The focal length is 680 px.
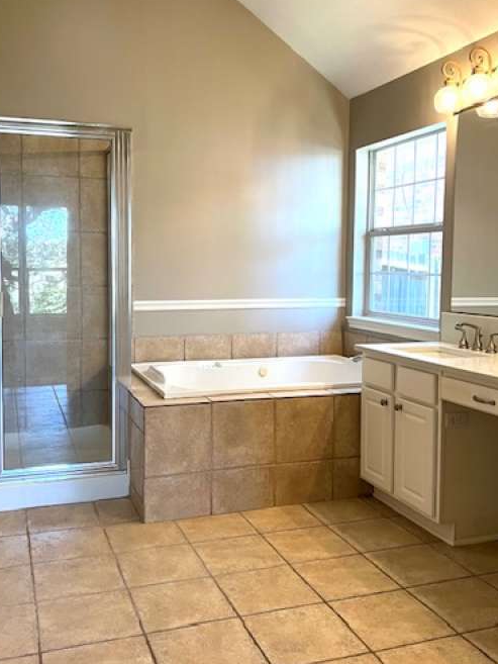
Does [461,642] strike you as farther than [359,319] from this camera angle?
No

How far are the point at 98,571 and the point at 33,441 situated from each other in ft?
4.01

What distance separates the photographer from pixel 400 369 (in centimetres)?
311

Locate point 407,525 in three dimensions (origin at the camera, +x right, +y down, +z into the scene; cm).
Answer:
(73, 89, 319)

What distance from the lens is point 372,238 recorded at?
4.29m

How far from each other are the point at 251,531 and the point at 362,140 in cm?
242

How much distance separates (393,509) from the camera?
337cm

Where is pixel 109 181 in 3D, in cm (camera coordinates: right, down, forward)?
(-77, -83, 374)

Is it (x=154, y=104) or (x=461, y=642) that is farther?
(x=154, y=104)

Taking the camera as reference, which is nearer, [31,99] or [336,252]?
[31,99]

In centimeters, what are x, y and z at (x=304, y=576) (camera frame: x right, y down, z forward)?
(21, 94, 267)

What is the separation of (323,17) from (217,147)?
92 cm

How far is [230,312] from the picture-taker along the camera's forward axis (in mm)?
4131

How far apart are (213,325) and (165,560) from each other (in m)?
1.61

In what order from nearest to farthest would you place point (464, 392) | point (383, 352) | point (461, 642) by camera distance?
point (461, 642) → point (464, 392) → point (383, 352)

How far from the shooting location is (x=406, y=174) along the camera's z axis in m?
3.95

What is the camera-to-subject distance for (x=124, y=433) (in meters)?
3.73

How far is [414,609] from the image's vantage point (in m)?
2.42

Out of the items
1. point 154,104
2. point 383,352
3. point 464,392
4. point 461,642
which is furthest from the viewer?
point 154,104

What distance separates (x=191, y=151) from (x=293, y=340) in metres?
1.31

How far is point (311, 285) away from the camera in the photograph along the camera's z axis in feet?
14.1

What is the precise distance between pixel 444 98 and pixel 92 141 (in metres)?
1.85

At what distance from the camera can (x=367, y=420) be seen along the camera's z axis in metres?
3.40
